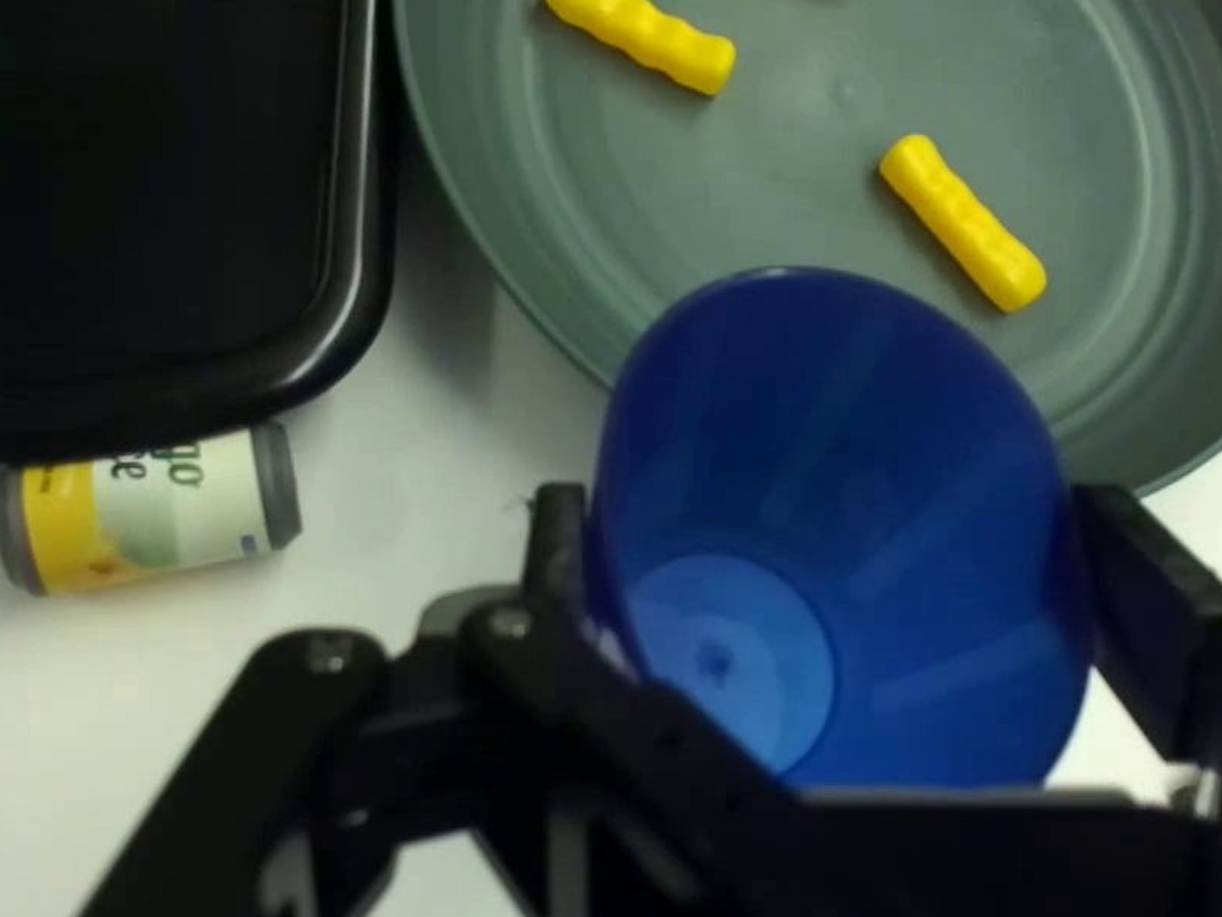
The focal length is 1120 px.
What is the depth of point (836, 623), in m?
0.196
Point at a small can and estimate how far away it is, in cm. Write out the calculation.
Pixel: (152, 509)
Edges: (136, 453), (158, 575)
Size in pixels = √((158 − 136)² + (575 − 453)²) = 124 px
Actual size ≈ 2.4 cm
Distance = focal length × actual size ÷ size in pixels = 1120 × 2.4 ÷ 124 = 21.7 cm
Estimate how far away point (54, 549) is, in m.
0.210
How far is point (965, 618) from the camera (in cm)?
17.3
